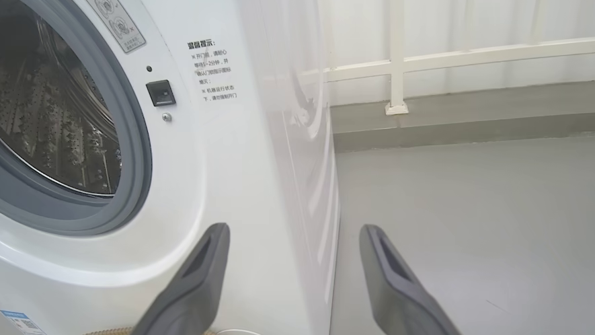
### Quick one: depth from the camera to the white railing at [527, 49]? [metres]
0.958 metres.

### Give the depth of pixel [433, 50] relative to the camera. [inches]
41.3 inches.

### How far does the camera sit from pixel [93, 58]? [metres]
0.280 metres.

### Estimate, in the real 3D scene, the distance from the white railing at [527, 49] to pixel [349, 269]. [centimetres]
82.0 centimetres.

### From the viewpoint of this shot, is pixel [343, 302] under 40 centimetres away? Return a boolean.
False

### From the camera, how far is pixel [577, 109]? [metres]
0.948 metres.

